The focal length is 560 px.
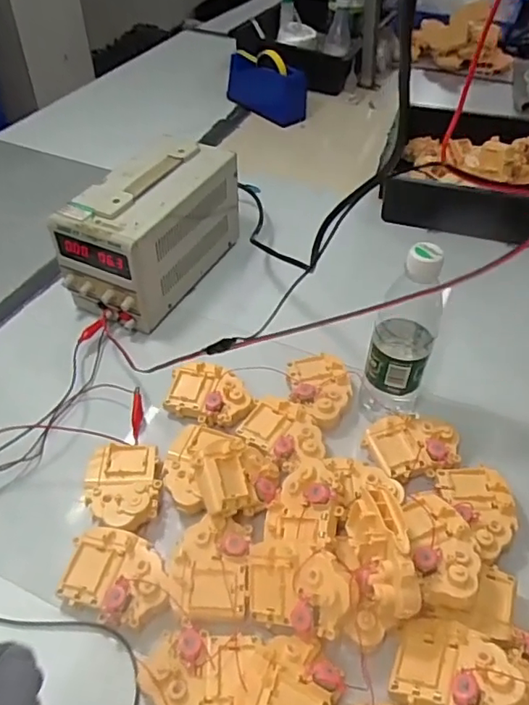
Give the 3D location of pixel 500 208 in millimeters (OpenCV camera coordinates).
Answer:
(371, -226, 876)

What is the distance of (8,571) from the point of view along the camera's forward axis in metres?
0.522

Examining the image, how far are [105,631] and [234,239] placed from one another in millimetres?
582

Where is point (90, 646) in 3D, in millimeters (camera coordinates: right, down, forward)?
(-149, 252, 478)

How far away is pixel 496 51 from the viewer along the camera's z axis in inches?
56.86

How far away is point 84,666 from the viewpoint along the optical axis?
47.0 centimetres

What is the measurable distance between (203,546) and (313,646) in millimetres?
127

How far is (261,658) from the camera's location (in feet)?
1.395

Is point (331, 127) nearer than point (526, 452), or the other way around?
point (526, 452)

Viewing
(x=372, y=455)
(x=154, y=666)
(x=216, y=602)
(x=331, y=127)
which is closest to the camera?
(x=154, y=666)

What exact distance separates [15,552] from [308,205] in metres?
0.758

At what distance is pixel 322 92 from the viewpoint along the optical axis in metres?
1.335

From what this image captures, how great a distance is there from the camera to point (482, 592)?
49.0cm

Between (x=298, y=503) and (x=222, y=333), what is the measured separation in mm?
291

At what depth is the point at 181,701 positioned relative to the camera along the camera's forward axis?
423 millimetres

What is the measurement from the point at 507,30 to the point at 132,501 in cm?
180.8

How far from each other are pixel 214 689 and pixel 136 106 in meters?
1.355

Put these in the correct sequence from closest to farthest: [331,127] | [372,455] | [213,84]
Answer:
[372,455] < [331,127] < [213,84]

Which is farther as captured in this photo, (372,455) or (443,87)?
(443,87)

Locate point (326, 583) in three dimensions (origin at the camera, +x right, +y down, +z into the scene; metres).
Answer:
(0.050, 0.186, 0.447)

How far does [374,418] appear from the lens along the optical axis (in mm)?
644

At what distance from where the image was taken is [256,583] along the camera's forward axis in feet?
1.582

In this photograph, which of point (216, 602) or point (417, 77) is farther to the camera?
point (417, 77)
